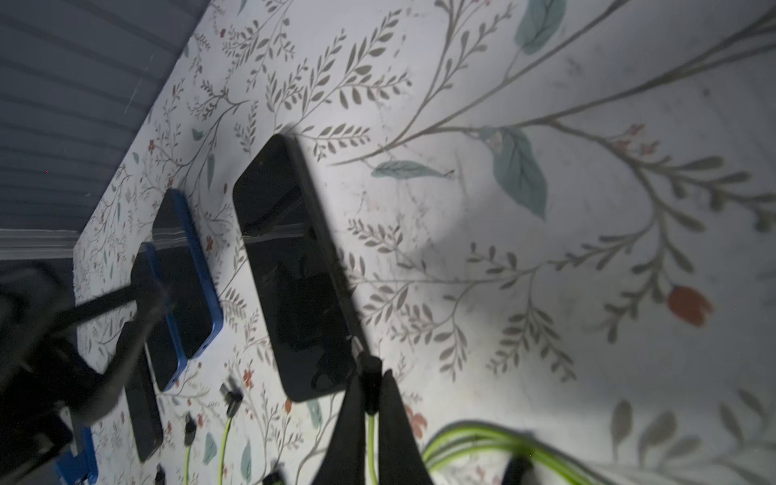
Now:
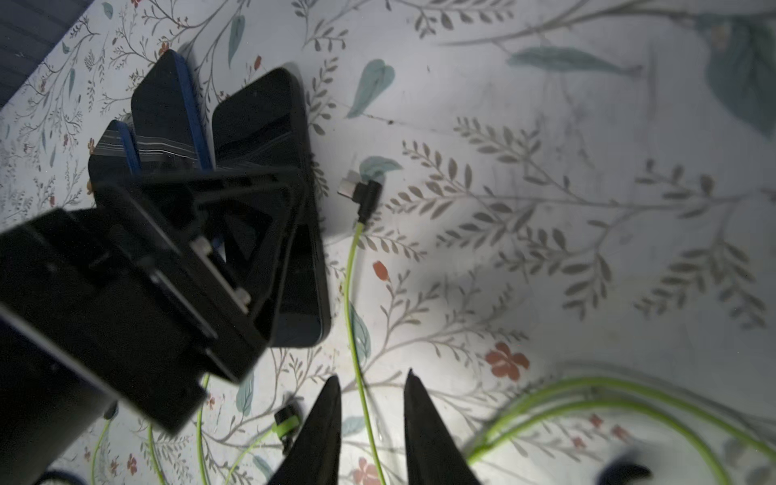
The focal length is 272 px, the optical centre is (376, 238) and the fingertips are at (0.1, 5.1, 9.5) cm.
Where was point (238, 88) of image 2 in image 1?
[215, 207]
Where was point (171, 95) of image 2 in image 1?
[176, 221]
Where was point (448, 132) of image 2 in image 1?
[345, 232]
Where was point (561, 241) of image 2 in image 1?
[429, 314]
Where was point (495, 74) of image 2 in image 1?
[366, 184]
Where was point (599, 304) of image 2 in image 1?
[463, 367]
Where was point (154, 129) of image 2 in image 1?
[169, 243]
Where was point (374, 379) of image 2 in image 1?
[322, 446]
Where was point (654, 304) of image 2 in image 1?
[499, 364]
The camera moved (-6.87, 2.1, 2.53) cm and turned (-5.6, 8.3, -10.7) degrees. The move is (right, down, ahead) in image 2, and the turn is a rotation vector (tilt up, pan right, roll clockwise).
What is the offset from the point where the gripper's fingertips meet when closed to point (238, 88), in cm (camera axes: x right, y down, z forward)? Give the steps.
In image 1: (215, 207)
Lens distortion: small
Corrected for the turn = (215, 207) rotated by (5.6, -8.3, 10.7) degrees = (165, 138)
Parallax in x = 165 − 238 = -73 px
Pixels from centre = 165 − 376 = -211 px
Depth = (focal length × move right − pixels from centre × move ahead) / parallax = (272 × (-6.87) − (-211) × 2.53) / (-73) = (-1868.64 − (-533.83)) / (-73) = -1334.81 / (-73) = 18.3 cm
Right of the camera ≈ -9.2 cm
Down from the camera ≈ -9.4 cm
From the fingertips = (right, down, depth) − fingertips = (-9.2, -9.4, 18.3) − (0.1, 5.1, 9.5) = (-9.3, -14.5, 8.8) cm
Between the fingers? no
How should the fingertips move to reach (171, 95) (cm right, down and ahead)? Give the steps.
In image 1: (176, 221)
Lens distortion: small
Corrected for the turn = (176, 221) rotated by (5.6, -8.3, 10.7) degrees = (114, 143)
Parallax in x = 114 − 171 = -57 px
Pixels from centre = 114 − 376 = -262 px
Depth = (focal length × move right − pixels from centre × move ahead) / parallax = (272 × (-6.87) − (-262) × 2.53) / (-57) = (-1868.64 − (-662.86)) / (-57) = -1205.78 / (-57) = 21.2 cm
Right of the camera ≈ -15.9 cm
Down from the camera ≈ -10.3 cm
From the fingertips = (right, down, depth) − fingertips = (-15.9, -10.3, 21.2) − (0.1, 5.1, 9.5) = (-16.0, -15.4, 11.7) cm
Between the fingers? no
